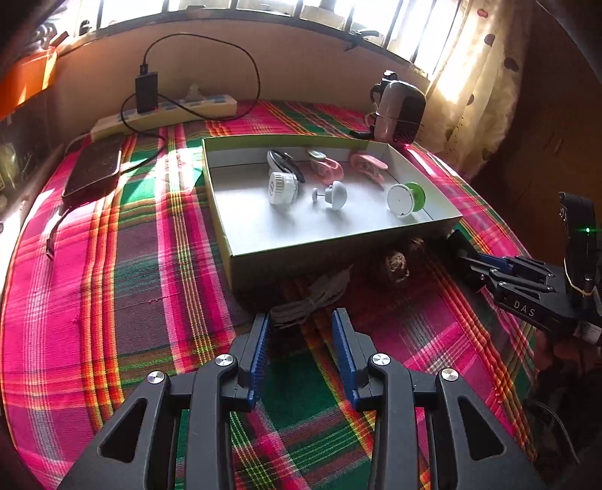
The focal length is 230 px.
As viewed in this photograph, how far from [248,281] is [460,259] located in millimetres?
199

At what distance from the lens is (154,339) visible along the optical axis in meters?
0.108

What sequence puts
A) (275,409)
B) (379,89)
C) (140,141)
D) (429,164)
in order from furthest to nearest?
1. (429,164)
2. (379,89)
3. (140,141)
4. (275,409)

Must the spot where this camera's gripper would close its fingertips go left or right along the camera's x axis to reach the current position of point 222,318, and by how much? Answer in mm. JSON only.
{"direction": "left", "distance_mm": 46}

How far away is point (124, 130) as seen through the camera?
239mm

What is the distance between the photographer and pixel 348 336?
93mm

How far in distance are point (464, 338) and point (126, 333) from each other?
248 mm

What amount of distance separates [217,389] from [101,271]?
13.4cm

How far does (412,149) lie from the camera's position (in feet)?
1.432

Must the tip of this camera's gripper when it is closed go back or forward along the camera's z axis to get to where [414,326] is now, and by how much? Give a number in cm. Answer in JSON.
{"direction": "forward", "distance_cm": 2.0}

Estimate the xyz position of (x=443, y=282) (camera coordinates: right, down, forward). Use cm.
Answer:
(13.2, 2.4, 18.5)

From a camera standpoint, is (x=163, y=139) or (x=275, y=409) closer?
(x=275, y=409)

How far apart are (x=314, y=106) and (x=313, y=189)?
40.8 centimetres

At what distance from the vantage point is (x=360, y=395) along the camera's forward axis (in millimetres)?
66

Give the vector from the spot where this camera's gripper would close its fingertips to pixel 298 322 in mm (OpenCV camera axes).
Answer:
(-1, 5, 4)

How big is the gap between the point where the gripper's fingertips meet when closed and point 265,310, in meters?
0.022

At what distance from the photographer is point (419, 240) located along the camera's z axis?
0.541ft

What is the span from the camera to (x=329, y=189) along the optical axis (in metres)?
0.197

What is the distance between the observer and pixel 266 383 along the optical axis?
4.31 inches

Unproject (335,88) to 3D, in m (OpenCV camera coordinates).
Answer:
(0.088, -0.429, 0.478)

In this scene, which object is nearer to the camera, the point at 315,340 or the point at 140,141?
the point at 315,340

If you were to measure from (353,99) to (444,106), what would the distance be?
376 millimetres

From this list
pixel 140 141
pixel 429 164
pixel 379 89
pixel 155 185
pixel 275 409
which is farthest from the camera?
pixel 429 164

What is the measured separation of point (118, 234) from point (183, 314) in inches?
3.77

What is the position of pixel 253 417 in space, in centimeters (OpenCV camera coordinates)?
(-2.4, 8.2, 9.6)

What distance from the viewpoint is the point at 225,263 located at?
0.134 meters

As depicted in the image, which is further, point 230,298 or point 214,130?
point 214,130
